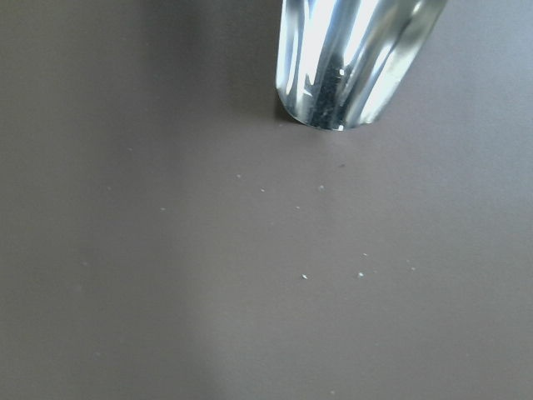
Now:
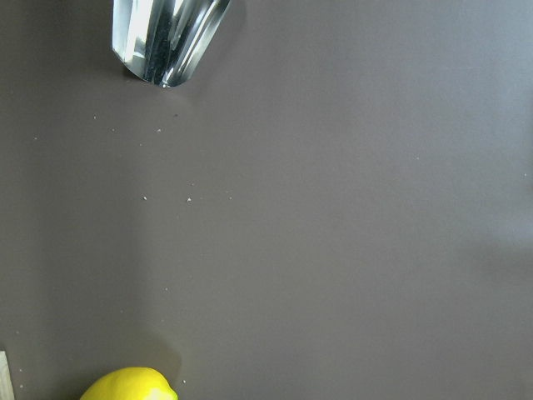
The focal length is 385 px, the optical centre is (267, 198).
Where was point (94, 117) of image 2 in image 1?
[238, 176]
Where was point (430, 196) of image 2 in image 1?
out of view
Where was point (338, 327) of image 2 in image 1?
out of view
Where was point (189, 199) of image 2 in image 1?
[360, 274]
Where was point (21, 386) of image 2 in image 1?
out of view
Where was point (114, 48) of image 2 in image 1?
[277, 87]
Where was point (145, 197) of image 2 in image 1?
[304, 276]
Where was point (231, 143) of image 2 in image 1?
[412, 198]
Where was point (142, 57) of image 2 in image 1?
[310, 95]
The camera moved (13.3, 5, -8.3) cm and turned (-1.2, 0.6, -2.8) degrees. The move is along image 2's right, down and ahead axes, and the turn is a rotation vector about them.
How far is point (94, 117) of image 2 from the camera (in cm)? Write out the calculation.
Match in image 1: (238, 176)
Lens distortion: small
Corrected for the turn = (238, 176) rotated by (1.2, -0.6, 2.8) degrees = (235, 166)
Parallax in x = 235 - 94 = 141 px
Pixels from centre = 235 - 267 = -32 px
Depth = (focal length · move right - pixels from centre · move ahead) / parallax = (385 · 13.3 - (-32) · (-8.3)) / 141 = (5120.5 - 265.6) / 141 = 4854.9 / 141 = 34.4 cm
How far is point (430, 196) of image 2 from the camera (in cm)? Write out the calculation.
Match in image 1: out of view, so can't triangulate
Depth ≈ 38.0 cm
